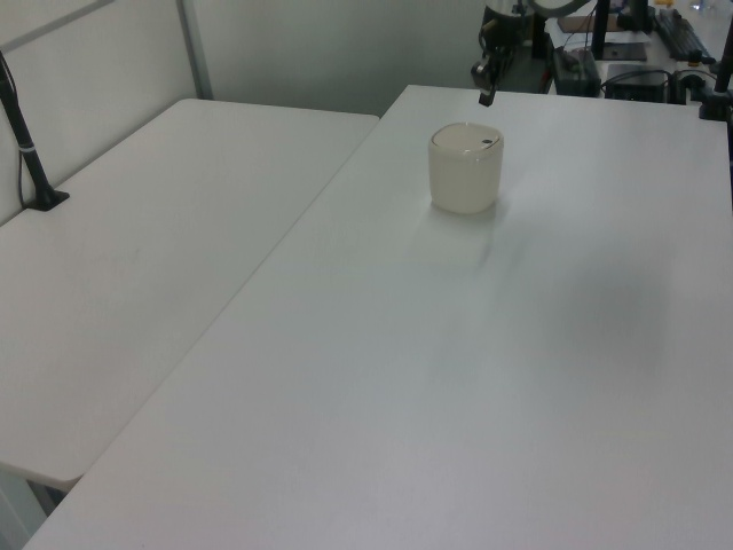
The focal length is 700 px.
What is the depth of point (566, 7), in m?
0.940
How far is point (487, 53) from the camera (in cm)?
113.8
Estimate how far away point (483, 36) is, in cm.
112.8
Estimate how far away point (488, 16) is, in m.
1.104
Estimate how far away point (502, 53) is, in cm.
115.3
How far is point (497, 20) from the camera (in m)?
1.106
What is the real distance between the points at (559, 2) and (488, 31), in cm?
19.2
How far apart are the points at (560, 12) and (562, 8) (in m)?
0.008
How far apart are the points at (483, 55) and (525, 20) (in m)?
0.083
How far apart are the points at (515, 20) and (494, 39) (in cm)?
4.3
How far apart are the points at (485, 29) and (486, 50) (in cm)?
3.4
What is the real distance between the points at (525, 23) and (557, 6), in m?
0.163
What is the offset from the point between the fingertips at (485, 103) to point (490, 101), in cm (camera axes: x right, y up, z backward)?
0.8, 0.1, 1.4
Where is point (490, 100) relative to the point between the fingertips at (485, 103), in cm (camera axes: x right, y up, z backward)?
0.7, 0.2, 1.6
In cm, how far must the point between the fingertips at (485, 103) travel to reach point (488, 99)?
1.9
